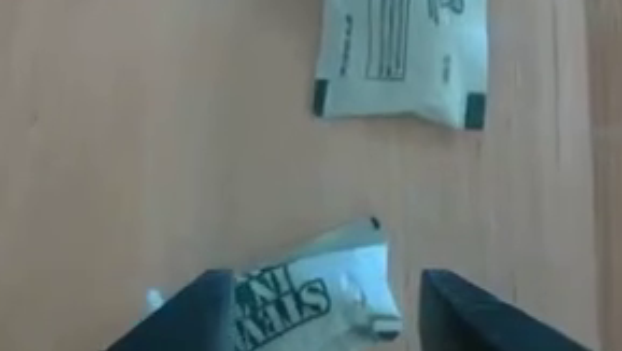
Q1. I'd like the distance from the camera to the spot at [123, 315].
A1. Around 13.0cm.

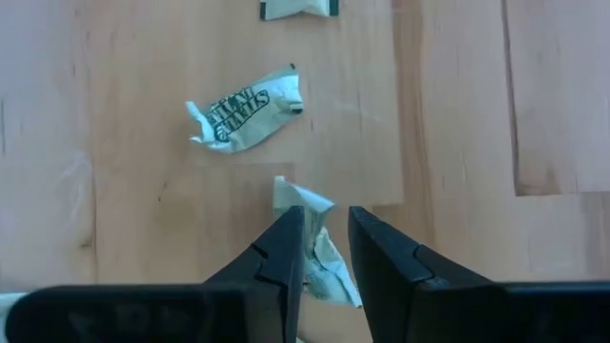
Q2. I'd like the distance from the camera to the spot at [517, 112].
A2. Around 12.2cm.

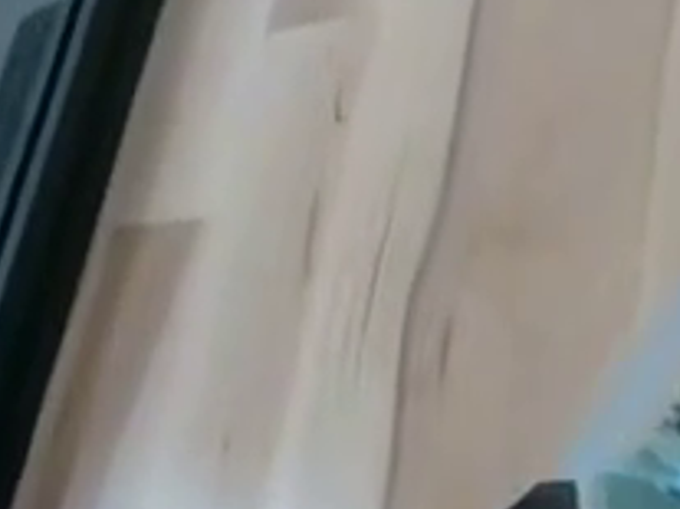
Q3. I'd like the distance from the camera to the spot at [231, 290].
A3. Around 28.0cm.

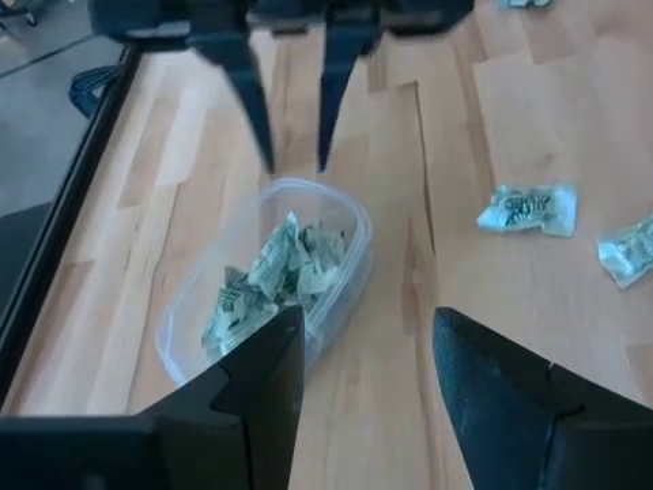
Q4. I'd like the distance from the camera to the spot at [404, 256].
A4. Around 28.6cm.

